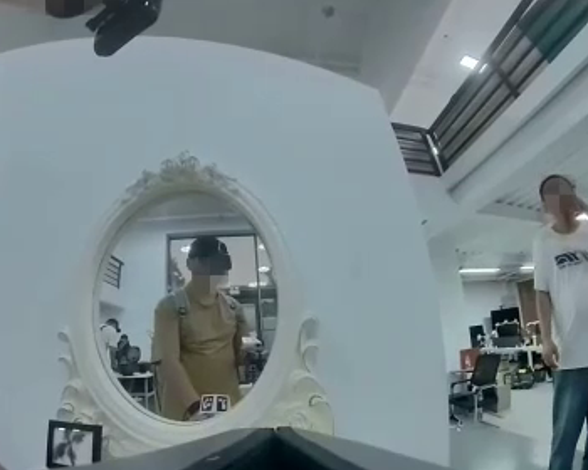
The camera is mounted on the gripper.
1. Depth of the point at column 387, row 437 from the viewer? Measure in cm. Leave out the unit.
45
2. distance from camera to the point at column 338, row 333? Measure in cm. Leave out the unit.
54
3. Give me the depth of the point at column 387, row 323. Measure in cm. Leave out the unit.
58
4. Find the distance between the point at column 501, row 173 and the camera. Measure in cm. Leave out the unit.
217
